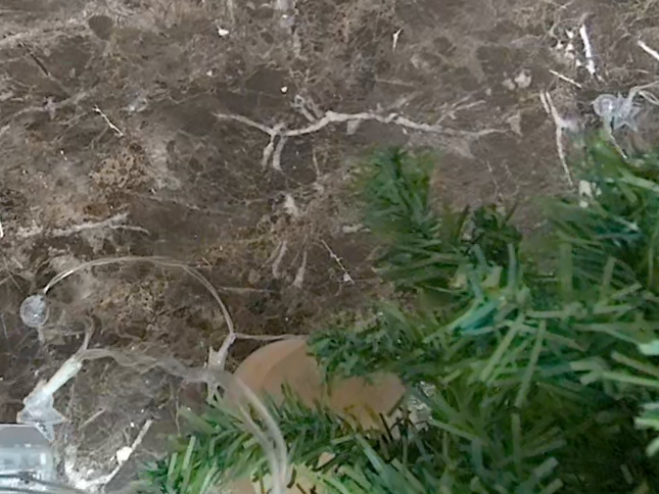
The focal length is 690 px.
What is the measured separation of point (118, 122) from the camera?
0.42 metres

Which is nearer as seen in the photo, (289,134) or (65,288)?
(65,288)

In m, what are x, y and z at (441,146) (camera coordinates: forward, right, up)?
(0.532, 0.076, 0.071)

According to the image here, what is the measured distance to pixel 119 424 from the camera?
0.40 meters

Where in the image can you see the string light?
[49, 392]

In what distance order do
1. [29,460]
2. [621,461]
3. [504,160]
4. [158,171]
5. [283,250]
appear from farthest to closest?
1. [504,160]
2. [283,250]
3. [158,171]
4. [29,460]
5. [621,461]

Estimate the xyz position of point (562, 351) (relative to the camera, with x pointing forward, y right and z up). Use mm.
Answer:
(197, 55, -23)

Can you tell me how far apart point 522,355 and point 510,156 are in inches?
14.91

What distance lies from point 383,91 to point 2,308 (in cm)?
30.2

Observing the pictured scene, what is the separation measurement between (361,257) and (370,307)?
0.103ft

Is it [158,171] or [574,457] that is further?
[158,171]

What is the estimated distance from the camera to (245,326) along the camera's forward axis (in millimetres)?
443

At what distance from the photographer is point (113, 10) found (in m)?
0.42

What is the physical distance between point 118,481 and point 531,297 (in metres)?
0.28

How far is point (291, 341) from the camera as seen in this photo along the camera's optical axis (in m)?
0.44

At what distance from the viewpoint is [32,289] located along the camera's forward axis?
1.250 ft

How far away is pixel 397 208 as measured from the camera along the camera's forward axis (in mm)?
299

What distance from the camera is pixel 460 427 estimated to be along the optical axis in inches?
8.39
